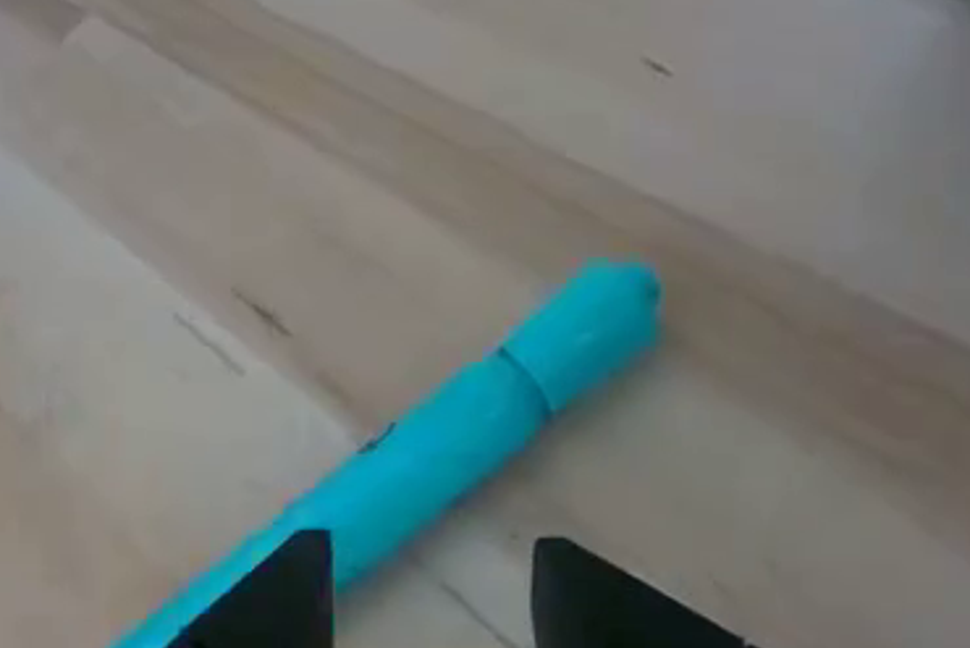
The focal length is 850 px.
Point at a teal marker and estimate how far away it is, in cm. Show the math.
Pixel: (420, 442)
Opposite edges: (342, 466), (404, 544)
Span in the image = sqrt((404 - 342)**2 + (544 - 466)**2) = 100 px
Real span ~ 1.7 cm
Distance from the camera = focal length * real span / span in the image = 850 * 1.7 / 100 = 14.4 cm
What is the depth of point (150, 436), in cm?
17.5
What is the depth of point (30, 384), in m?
0.188
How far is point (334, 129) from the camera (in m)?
0.192
